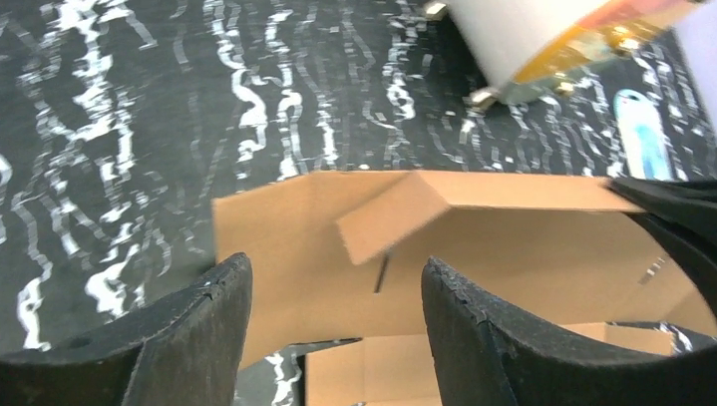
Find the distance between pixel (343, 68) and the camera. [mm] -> Pixel (343, 68) sits about 476 mm away.
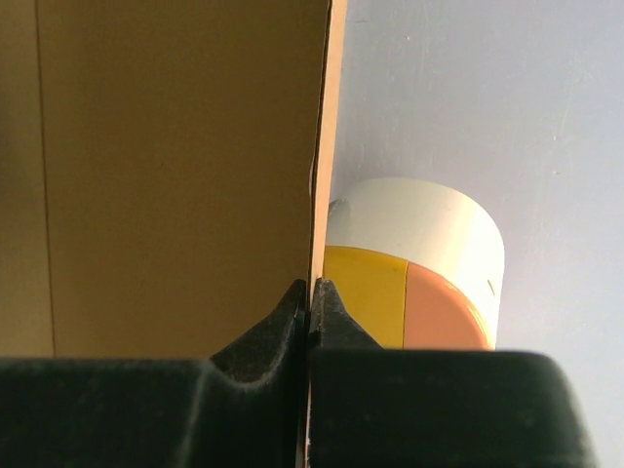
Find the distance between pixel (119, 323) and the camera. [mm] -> Pixel (119, 323) sits about 207 mm away.
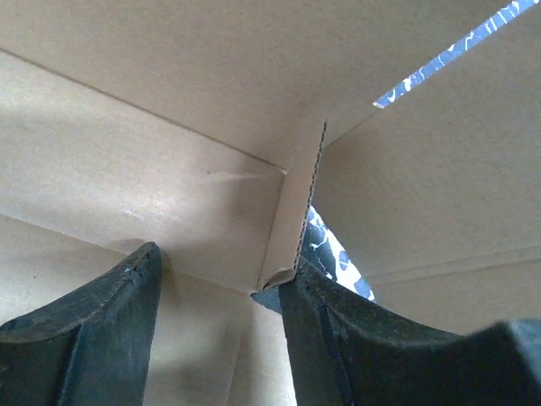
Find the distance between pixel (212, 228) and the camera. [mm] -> Pixel (212, 228) sits about 155 mm away.
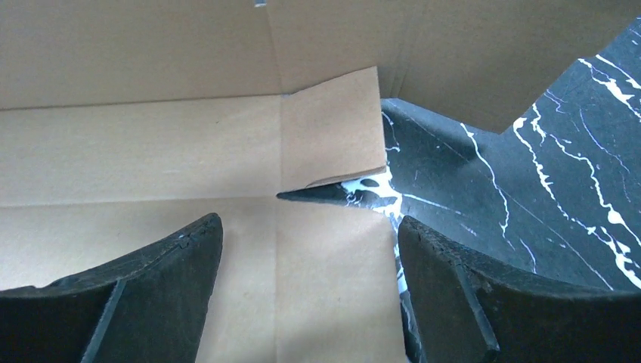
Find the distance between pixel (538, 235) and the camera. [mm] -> Pixel (538, 235) sits about 164 mm away.
